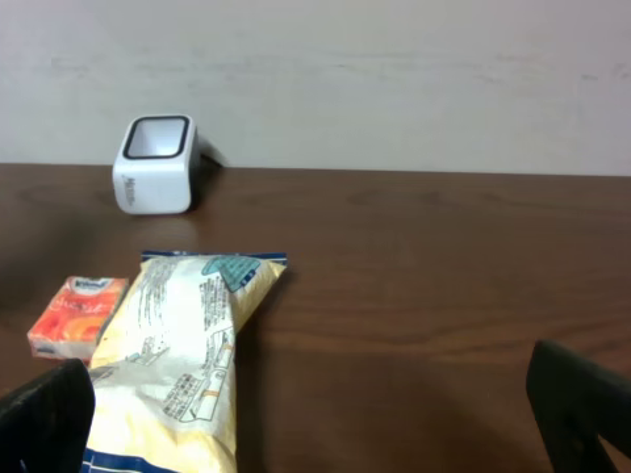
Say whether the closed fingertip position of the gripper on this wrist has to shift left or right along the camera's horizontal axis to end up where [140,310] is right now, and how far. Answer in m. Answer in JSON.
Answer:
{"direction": "left", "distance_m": 0.120}

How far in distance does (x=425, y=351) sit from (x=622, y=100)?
0.440m

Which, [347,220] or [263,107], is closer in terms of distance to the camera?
[347,220]

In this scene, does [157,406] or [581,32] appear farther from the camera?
[581,32]

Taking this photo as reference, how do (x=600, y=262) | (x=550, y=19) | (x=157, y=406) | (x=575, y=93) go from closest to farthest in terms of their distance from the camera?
(x=157, y=406)
(x=600, y=262)
(x=550, y=19)
(x=575, y=93)

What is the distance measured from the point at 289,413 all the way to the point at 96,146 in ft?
1.675

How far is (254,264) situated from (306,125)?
11.55 inches

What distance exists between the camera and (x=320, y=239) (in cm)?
44.7

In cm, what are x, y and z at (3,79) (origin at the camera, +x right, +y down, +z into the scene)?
(-42.6, -21.5, 56.0)

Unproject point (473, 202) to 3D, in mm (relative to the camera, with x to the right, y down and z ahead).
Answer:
(188, -40, 514)

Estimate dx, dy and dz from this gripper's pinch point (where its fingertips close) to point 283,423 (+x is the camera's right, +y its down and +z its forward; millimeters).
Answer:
(-17, 83, 172)

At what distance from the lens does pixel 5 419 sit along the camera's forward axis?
6.7 centimetres

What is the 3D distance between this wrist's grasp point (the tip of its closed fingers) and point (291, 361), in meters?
0.222

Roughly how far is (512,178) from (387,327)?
34.8 cm

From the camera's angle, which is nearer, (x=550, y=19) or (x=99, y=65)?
(x=550, y=19)

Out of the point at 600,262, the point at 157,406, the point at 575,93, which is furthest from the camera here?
the point at 575,93

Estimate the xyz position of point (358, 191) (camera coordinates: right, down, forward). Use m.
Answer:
(0.054, -0.058, 0.543)

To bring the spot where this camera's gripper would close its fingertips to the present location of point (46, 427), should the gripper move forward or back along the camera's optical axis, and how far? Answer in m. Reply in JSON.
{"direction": "back", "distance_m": 0.018}

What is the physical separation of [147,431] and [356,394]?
5.39 inches

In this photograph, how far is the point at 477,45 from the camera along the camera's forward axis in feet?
1.650

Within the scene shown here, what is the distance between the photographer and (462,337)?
12.97 inches

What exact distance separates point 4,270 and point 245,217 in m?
0.245

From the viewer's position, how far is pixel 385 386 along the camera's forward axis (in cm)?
29.0

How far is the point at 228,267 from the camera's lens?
31.4 centimetres

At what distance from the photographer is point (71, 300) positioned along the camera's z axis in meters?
0.322

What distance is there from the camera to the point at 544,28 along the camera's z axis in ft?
1.609

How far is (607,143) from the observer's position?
55.8 cm
